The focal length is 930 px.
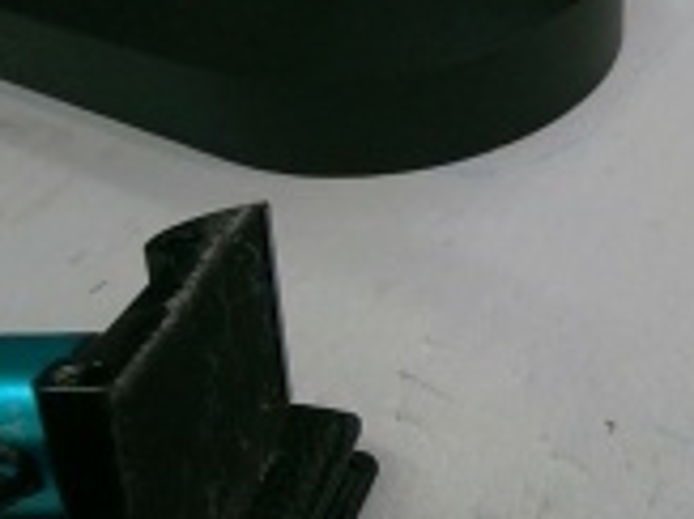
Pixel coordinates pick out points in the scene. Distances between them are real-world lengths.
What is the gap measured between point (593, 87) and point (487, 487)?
140mm

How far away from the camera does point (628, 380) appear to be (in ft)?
0.600

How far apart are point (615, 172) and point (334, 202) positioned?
0.242ft

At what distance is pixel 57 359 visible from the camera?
0.088 meters

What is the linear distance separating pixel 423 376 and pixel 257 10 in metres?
0.188

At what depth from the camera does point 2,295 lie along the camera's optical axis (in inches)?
9.53

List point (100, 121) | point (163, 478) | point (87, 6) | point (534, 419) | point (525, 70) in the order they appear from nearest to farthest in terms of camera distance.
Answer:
1. point (163, 478)
2. point (534, 419)
3. point (525, 70)
4. point (100, 121)
5. point (87, 6)

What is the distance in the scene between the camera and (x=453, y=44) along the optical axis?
0.989 ft

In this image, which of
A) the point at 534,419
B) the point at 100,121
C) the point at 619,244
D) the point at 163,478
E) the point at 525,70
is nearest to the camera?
the point at 163,478

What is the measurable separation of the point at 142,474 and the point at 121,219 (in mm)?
184

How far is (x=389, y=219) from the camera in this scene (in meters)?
0.238

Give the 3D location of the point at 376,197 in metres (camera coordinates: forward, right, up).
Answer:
(0.245, 0.009, 0.016)

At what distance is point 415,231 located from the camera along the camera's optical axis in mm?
232

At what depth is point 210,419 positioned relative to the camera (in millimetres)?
95

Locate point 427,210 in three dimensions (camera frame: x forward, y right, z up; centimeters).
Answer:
(23.7, 2.1, 1.2)

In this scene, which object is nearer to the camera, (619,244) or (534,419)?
(534,419)

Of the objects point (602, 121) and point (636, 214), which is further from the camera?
point (602, 121)

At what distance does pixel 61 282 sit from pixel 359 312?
7.7cm

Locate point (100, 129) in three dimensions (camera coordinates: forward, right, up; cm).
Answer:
(29.4, -7.1, 3.8)

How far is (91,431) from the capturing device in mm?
79

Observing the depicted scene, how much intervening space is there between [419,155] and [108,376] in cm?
17.6

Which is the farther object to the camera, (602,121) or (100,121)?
(100,121)

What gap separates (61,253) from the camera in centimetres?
25.1
